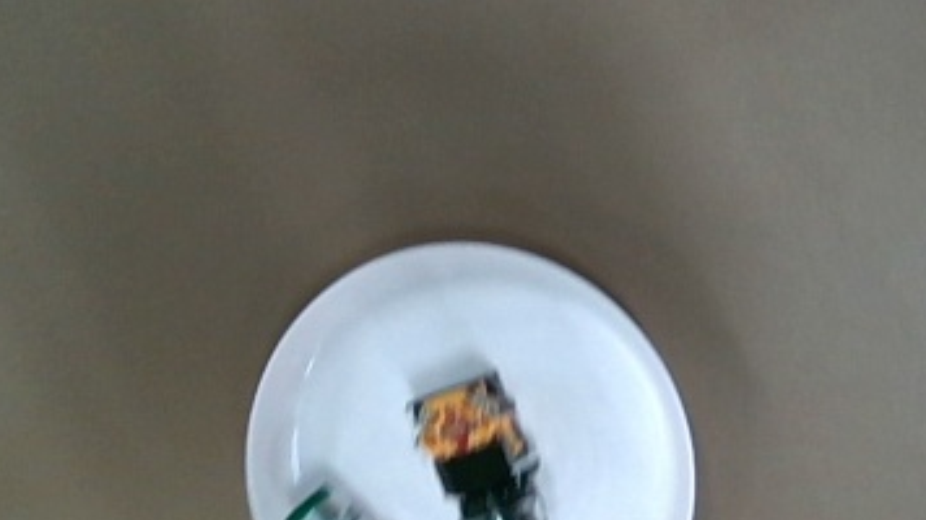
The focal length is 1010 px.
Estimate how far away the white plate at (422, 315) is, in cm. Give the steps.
Real span ≈ 18.0 cm
Edges: (248, 471), (693, 471)
Span in the image = 693 - 248 = 445 px
Distance from the camera = focal length × real span / span in the image = 1010 × 18.0 / 445 = 40.9 cm
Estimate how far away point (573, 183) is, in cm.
39.9
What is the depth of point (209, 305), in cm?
42.4
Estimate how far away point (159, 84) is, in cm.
41.8
